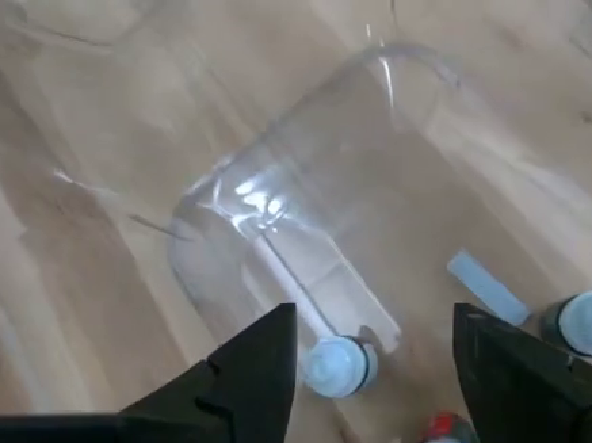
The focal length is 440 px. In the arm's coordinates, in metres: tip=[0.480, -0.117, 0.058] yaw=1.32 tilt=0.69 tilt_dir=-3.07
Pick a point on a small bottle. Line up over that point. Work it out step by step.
Small bottle: pixel (337, 366)
Spot straight below the gripper: (407, 339)
Gap right in the picture ~ -0.015 m
Gap up in the picture ~ -0.011 m
Picture right, in the arm's axes = (cos(yaw), sin(yaw)) = (cos(1.32), sin(1.32)) = (0.248, 0.969)
Picture up, in the arm's axes = (-sin(yaw), cos(yaw)) = (-0.969, 0.248)
Move = gap right * picture right + gap up * picture up = -0.015 * (0.248, 0.969) + (-0.011) * (-0.969, 0.248) = (0.007, -0.017) m
Target = tip + move = (0.480, -0.117) + (0.007, -0.017) = (0.487, -0.134) m
Length of the move = sqrt(0.007**2 + (-0.017)**2) = 0.018 m
Lined up to begin with (within 0.02 m)? 0.018 < 0.02, so yes
